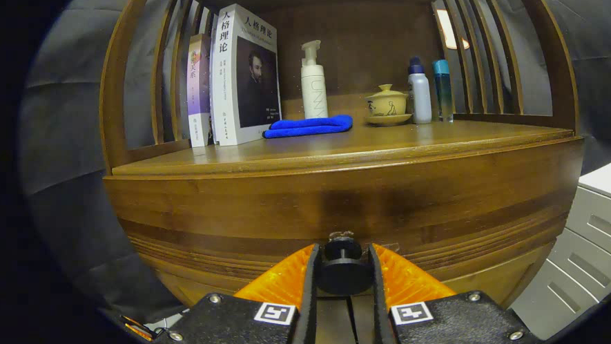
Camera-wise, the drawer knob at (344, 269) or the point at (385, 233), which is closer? The drawer knob at (344, 269).
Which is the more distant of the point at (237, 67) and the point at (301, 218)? The point at (237, 67).
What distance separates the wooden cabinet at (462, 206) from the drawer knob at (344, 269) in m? 0.100 metres.
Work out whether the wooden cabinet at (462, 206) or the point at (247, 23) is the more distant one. The point at (247, 23).
